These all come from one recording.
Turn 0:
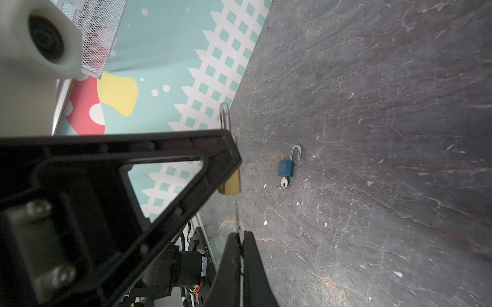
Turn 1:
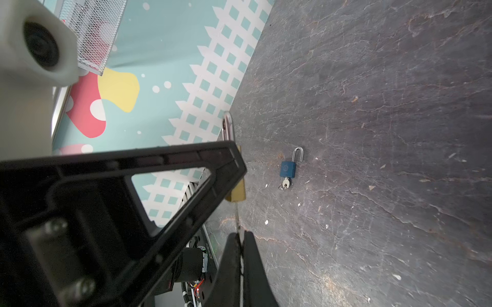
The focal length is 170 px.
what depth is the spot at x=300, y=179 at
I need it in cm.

26.7

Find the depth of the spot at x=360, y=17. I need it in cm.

26.6

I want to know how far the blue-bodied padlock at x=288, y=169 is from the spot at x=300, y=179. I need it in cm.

2.5

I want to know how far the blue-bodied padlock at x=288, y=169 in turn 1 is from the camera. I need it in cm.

28.2

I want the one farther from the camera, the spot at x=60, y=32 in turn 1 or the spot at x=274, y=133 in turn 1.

spot at x=274, y=133 in turn 1

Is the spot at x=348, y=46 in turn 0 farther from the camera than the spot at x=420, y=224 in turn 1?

yes

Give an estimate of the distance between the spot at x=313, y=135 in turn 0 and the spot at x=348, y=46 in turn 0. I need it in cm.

13.6

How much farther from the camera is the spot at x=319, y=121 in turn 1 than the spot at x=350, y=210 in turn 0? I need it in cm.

7.7

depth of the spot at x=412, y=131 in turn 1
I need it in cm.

17.6

